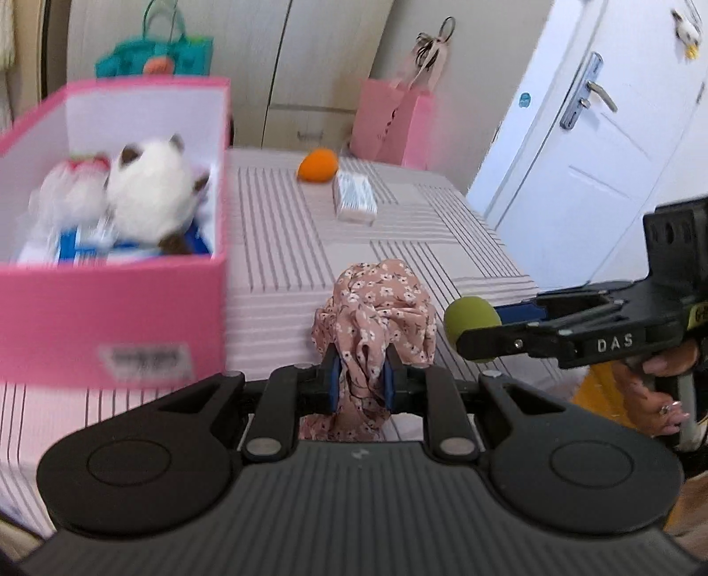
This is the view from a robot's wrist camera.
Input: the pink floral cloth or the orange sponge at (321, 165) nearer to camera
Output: The pink floral cloth.
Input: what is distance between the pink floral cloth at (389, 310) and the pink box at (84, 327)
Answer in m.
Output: 0.143 meters.
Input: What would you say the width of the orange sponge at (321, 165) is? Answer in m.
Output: 0.047 meters.
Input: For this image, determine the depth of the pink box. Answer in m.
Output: 0.108 meters.
